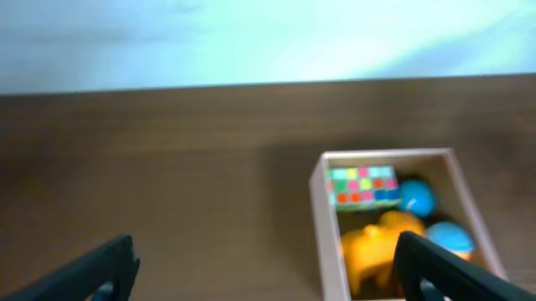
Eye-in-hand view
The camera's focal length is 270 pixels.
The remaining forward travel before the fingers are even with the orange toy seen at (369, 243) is 196 mm.
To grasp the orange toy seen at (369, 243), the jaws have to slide right.
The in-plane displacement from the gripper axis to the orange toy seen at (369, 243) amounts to 133 mm to the right and 194 mm down.
